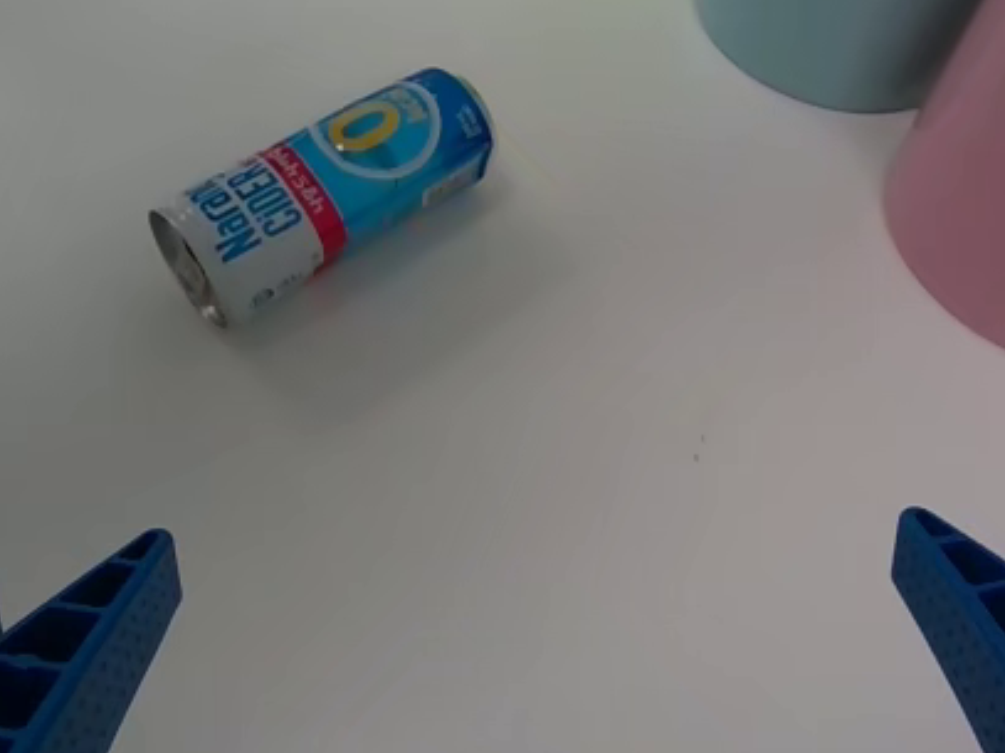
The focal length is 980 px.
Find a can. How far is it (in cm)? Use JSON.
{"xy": [322, 196], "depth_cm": 36.0}
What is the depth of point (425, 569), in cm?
32.9
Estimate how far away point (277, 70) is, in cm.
46.0
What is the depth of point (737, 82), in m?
0.497
